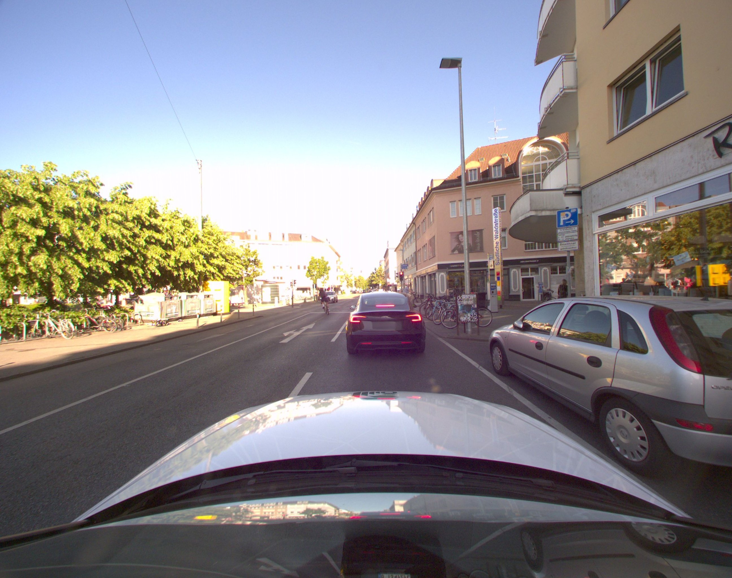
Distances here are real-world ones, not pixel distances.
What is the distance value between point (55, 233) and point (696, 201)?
63.1 feet

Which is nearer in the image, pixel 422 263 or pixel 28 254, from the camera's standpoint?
pixel 28 254

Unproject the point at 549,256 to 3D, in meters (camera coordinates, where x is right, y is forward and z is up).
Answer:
(15.50, 23.72, 2.68)

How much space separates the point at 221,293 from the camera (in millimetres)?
19623

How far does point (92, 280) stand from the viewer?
12.4 meters

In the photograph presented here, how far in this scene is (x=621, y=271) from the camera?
8.21m

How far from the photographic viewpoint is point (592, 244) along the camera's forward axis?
325 inches

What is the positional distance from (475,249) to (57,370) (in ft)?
87.7

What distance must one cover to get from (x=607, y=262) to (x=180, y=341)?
1412 cm

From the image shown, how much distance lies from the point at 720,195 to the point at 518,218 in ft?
14.9

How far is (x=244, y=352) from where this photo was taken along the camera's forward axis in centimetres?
700

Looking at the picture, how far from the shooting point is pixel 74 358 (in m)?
7.18

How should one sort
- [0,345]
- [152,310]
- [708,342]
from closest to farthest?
[708,342]
[0,345]
[152,310]

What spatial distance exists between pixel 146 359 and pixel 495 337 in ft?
26.5

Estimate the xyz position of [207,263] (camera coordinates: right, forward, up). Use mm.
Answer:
(-11629, 19470, 1651)

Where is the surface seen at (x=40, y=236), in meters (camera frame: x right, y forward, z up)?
(-11.59, 9.61, 1.78)

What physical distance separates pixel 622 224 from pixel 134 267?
19705mm

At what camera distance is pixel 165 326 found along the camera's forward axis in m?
13.7

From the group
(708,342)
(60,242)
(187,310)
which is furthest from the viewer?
(187,310)

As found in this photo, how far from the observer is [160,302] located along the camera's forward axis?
1422 cm

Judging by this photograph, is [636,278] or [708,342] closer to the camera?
[708,342]

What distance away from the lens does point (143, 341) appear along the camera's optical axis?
9.70m

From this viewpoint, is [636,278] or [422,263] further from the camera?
[422,263]
